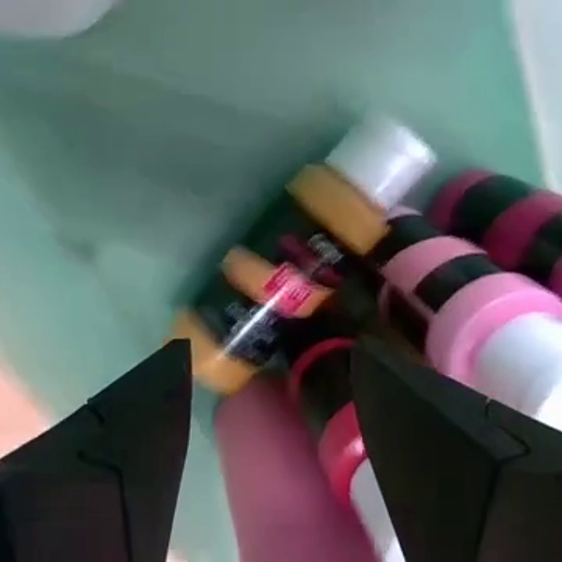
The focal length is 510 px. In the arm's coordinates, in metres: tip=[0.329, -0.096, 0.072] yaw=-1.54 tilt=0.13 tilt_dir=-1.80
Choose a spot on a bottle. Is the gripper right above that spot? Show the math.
Bottle: at (280, 273)
Where the gripper would land: (249, 275)
Gap right in the image ≈ 0.008 m
Gap up in the image ≈ 0.001 m
Image right, in the arm's axes = (cos(yaw), sin(yaw)) = (cos(-1.54), sin(-1.54)) = (0.031, -1.000)
Image up, in the arm's axes = (-sin(yaw), cos(yaw)) = (1.000, 0.031)
Move = gap right × image right + gap up × image up = 0.008 × (0.031, -1.000) + 0.001 × (1.000, 0.031) = (0.001, -0.008) m
Target = tip + move = (0.329, -0.096) + (0.001, -0.008) = (0.330, -0.104) m
Distance to move = √(0.001² + (-0.008)²) = 0.008 m
Lined up (within 0.02 m)? 0.008 < 0.02, so yes
